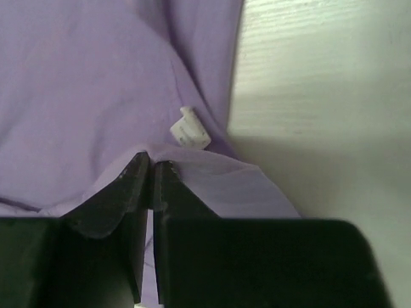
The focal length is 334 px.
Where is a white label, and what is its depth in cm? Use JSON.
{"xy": [189, 130], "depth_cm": 21.2}
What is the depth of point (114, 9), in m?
0.23
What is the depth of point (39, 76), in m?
0.28
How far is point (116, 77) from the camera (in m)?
0.24
